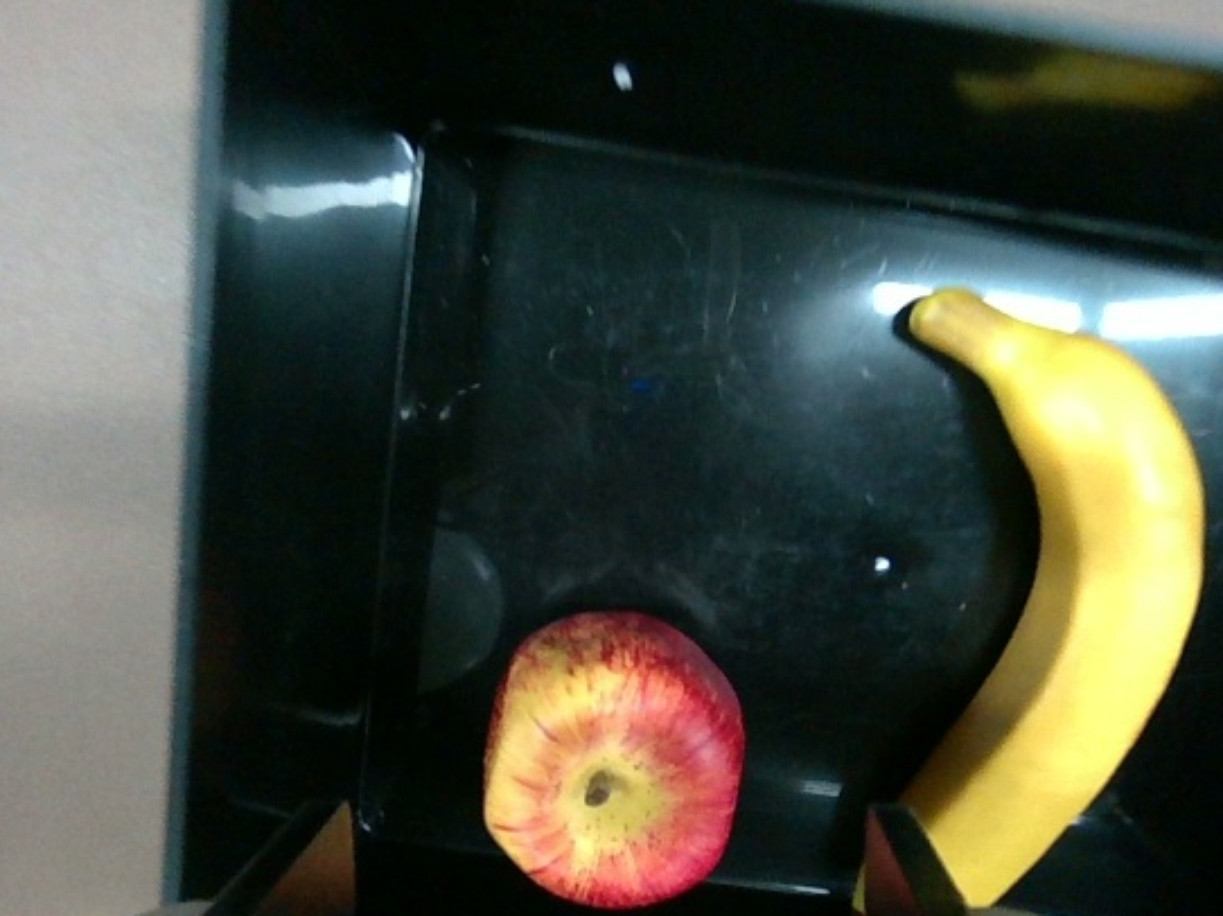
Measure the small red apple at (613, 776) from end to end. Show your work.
Physical size: about 7.4 cm
Edge pixels: (613, 612), (613, 908)
Apparent size = 908 - 612 = 296 px
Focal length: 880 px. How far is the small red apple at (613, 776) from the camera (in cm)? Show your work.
Depth = focal length * physical size / apparent size = 880 * 7.4 / 296 = 22.0 cm
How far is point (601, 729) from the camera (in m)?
0.204
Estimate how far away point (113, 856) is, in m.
0.285
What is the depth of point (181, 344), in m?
0.254
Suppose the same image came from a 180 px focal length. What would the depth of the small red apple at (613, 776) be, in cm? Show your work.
Depth = focal length * physical size / apparent size = 180 * 7.4 / 296 = 4.5 cm
